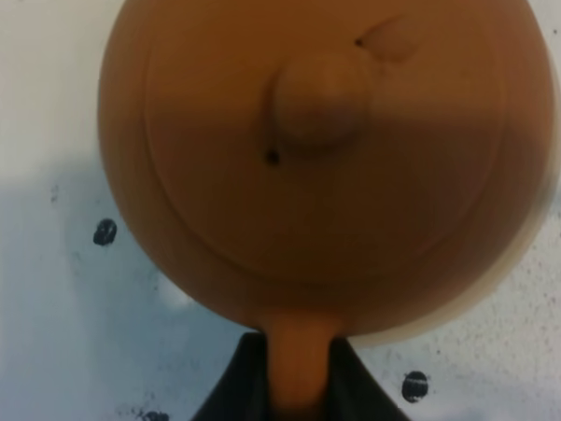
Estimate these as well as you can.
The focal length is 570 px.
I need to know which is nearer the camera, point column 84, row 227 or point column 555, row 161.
point column 555, row 161
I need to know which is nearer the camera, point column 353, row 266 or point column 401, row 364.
point column 353, row 266
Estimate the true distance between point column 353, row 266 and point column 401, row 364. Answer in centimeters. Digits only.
7.3
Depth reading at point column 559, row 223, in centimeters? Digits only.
14.8
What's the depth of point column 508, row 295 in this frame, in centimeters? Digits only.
15.2
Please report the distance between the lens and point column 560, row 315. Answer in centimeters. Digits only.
15.0
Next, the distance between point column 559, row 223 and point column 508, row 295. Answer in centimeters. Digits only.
2.3
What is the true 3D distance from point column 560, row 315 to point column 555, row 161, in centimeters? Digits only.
4.0
